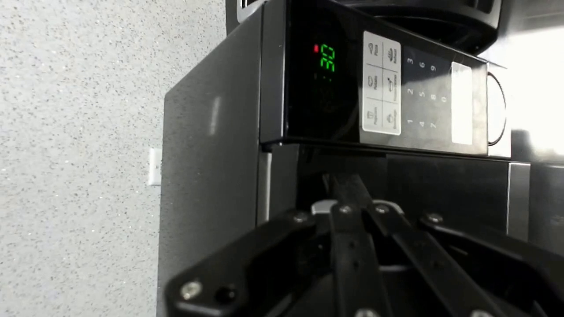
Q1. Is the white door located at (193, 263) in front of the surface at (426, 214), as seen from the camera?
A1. I can't find the white door in this picture.

Q2. Give the pixel coordinates of the lit control panel.
A2. (397, 88)

Q3. What is the true 3D distance from the surface at (293, 140) to the door located at (444, 189)?
A3. Roughly 0.135 meters in a straight line.

